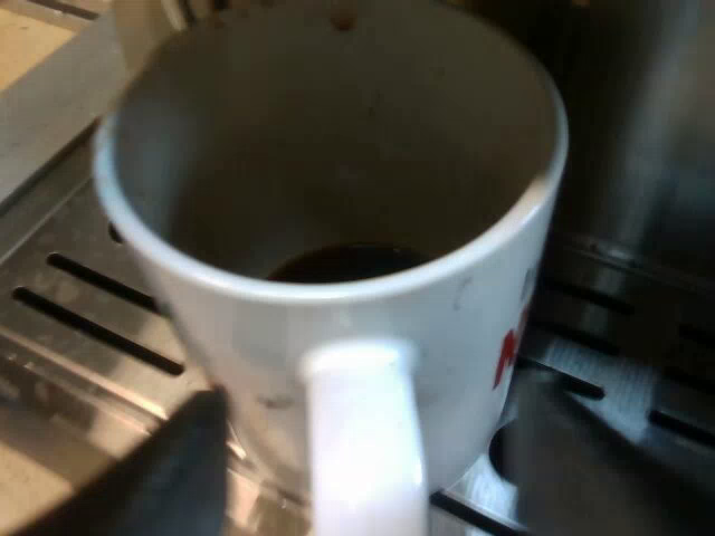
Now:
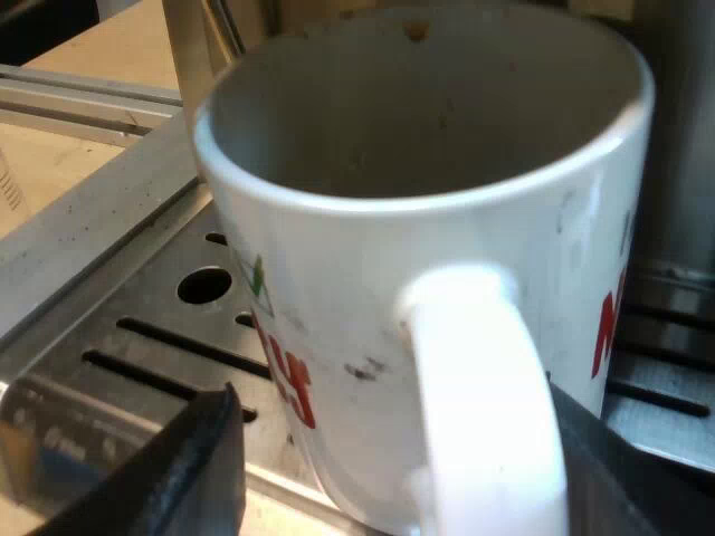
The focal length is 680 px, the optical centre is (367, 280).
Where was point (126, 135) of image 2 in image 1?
[64, 15]
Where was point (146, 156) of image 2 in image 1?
[81, 59]
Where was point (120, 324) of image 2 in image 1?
[49, 261]
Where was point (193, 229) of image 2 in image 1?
hidden
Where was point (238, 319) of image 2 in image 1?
hidden
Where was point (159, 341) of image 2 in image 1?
[89, 281]
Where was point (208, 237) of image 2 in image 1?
hidden
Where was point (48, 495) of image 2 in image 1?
out of view
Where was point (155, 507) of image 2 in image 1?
on the gripper
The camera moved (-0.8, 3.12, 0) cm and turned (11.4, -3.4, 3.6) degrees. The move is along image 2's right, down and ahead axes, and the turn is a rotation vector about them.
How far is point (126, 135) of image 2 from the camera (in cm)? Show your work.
Same point in image 1: (64, 15)
Lens distortion: small
Corrected for the turn = (64, 15) rotated by (-11.4, 3.4, -3.6) degrees = (115, 182)
Shift in y = 182 − 135 = 47 px
Pixels from centre = 182 − 280 = -98 px
Depth = (focal length × move down − pixels from centre × move ahead) ÷ shift = (680 × 3.12 − (-98) × 0) ÷ 47 = (2121.6 − 0) ÷ 47 = 2121.6 ÷ 47 = 45.1 cm
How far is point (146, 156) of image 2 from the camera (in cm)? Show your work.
Same point in image 1: (81, 59)
Lens distortion: small
Corrected for the turn = (81, 59) rotated by (-11.4, 3.4, -3.6) degrees = (129, 220)
Shift in y = 220 − 156 = 64 px
Pixels from centre = 220 − 280 = -60 px
Depth = (focal length × move down − pixels from centre × move ahead) ÷ shift = (680 × 3.12 − (-60) × 0) ÷ 64 = (2121.6 − 0) ÷ 64 = 2121.6 ÷ 64 = 33.1 cm
